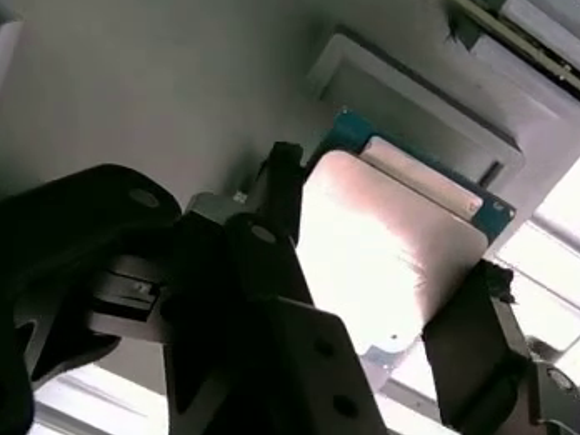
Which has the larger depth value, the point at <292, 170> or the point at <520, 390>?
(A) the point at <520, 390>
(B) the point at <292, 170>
(B) the point at <292, 170>
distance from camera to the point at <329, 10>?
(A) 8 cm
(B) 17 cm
(B) 17 cm
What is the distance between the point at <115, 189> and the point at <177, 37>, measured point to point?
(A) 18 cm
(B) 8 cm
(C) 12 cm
(B) 8 cm
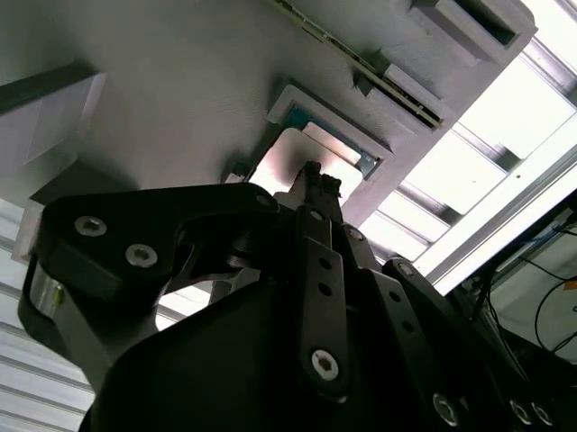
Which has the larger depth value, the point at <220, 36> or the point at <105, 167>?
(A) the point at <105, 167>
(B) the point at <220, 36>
(A) the point at <105, 167>
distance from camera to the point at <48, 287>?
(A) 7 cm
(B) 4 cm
(A) 7 cm
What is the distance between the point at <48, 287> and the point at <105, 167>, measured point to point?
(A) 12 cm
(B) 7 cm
(A) 12 cm
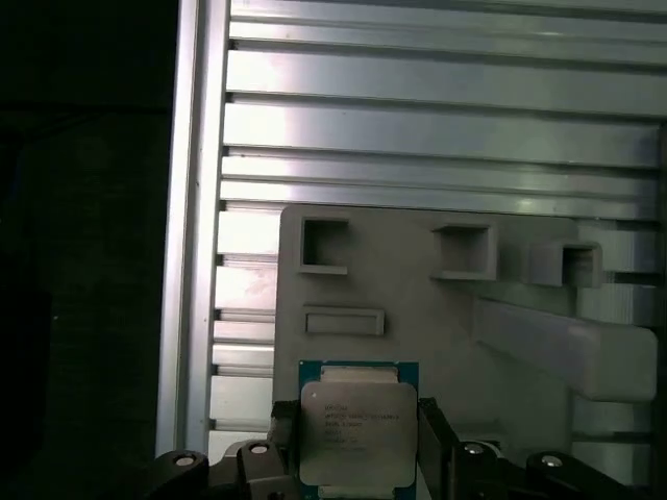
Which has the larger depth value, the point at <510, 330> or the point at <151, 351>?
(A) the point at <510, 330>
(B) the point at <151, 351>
(B) the point at <151, 351>
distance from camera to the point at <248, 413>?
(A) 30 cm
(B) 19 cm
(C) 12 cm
(A) 30 cm
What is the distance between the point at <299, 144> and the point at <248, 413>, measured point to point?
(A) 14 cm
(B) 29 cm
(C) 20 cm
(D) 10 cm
(C) 20 cm
